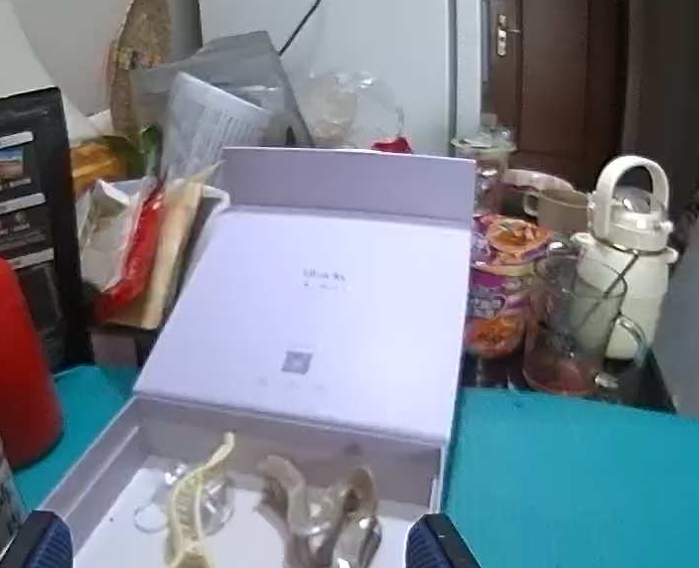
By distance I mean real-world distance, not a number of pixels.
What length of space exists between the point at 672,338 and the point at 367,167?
61.5 cm

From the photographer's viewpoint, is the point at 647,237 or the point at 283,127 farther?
the point at 283,127

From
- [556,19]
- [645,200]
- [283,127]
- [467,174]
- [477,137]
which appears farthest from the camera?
[556,19]

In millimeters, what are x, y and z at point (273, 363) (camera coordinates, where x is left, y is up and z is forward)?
(53, -56, 422)

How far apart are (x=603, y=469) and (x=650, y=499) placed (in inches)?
1.79

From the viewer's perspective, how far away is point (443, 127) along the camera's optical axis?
3.544 feet

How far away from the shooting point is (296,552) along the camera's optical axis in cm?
34.7

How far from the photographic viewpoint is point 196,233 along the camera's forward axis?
0.55 meters

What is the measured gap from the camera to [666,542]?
0.35m

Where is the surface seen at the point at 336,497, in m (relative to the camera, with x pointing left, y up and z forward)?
(0.006, -0.128, 0.356)

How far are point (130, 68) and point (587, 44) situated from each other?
11.645 ft

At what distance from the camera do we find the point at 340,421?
0.39 metres

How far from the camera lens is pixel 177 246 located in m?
0.52

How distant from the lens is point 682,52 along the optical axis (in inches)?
109.72

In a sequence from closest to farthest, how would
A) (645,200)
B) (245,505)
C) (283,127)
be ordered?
(245,505)
(645,200)
(283,127)

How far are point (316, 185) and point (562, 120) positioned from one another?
3639 millimetres

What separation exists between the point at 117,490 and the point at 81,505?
0.04m

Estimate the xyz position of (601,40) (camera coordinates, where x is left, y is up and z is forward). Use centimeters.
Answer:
(-164.2, 155.9, 345.3)

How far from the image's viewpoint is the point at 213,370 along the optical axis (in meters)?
0.42

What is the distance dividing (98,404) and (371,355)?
238mm

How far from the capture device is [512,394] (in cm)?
49.1

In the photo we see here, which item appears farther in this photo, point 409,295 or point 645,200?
point 645,200

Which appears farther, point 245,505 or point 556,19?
point 556,19
